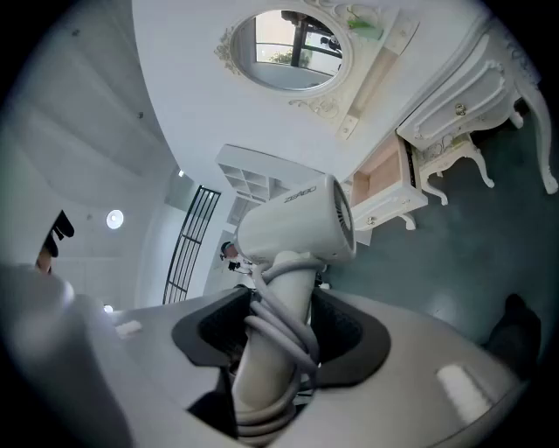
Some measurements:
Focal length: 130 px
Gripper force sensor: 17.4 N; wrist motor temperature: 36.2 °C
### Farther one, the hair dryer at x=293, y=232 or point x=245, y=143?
Point x=245, y=143.

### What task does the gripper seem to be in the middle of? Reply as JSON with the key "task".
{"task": "holding a hair dryer near an open drawer, perhaps to put it away or after taking it out"}

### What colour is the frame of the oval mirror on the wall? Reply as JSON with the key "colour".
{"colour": "white"}

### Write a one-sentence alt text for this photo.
A gripper holds a pale hair dryer with its cord wrapped around the handle, in a room with ornate white furniture and an oval mirror.

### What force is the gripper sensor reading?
17.4 N

